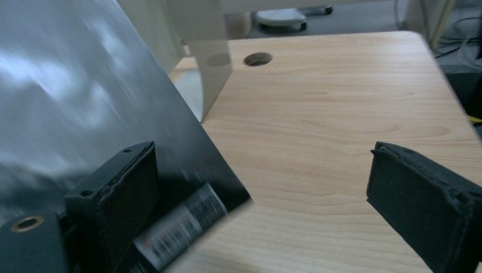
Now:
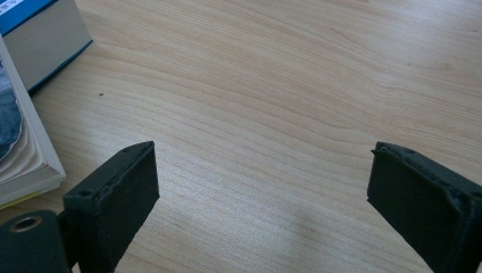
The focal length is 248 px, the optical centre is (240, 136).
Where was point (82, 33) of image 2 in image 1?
hidden
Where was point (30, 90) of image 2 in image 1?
hidden
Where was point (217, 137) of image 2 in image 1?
[236, 223]
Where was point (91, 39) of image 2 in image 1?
hidden
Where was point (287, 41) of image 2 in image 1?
[273, 139]
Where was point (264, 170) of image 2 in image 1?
[274, 240]
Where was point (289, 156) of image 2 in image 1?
[290, 226]
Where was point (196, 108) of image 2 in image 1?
hidden
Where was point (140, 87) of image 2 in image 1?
hidden
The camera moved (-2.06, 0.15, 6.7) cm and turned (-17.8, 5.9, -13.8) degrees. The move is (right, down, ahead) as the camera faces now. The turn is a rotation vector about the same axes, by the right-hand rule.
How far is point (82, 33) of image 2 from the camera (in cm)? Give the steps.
Same point in image 1: hidden, so can't triangulate
Depth ≈ 17.5 cm
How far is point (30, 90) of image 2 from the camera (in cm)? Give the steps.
Same point in image 1: hidden, so can't triangulate
Depth ≈ 15.2 cm
